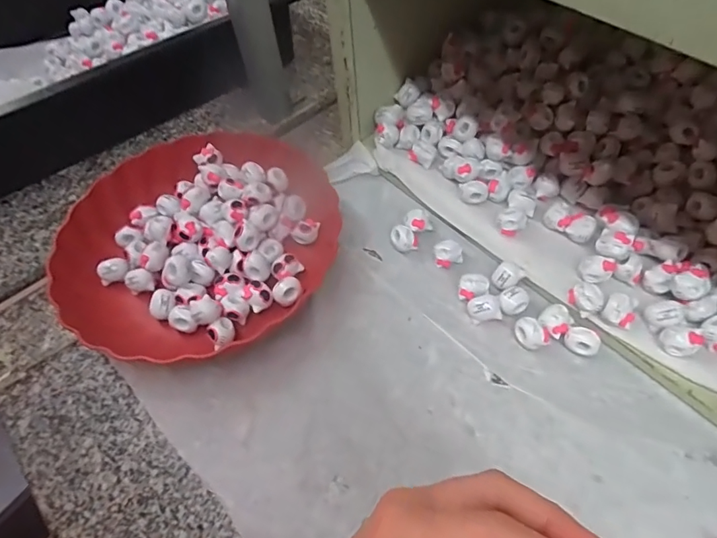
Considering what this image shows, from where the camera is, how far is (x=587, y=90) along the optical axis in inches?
17.40

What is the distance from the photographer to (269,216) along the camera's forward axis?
433mm

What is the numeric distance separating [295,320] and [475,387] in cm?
15.6

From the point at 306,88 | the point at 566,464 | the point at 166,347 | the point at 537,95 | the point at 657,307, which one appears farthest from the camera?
the point at 306,88

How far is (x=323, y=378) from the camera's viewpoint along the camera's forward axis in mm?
373

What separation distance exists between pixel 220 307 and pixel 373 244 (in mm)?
151

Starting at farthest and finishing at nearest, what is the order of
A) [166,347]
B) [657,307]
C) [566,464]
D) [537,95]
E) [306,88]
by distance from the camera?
[306,88], [537,95], [166,347], [657,307], [566,464]

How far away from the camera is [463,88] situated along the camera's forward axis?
1.530ft

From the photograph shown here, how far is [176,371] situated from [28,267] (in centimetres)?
20.3

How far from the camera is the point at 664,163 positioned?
1.362ft

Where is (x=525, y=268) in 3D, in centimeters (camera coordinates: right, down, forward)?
(14.5, -0.1, 40.8)

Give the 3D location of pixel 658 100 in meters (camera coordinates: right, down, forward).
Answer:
(0.280, -0.158, 0.437)

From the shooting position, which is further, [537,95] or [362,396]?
[537,95]

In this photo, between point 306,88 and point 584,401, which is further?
point 306,88

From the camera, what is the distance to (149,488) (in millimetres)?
340

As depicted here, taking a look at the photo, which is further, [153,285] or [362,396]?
[153,285]

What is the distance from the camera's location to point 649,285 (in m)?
0.37

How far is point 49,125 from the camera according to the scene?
49.3 centimetres

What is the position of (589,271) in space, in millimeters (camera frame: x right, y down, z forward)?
(188, 2, 382)

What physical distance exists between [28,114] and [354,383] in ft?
1.36

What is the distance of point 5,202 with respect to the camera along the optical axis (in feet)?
1.66

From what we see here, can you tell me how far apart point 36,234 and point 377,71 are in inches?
15.16

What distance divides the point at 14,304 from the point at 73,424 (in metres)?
0.15
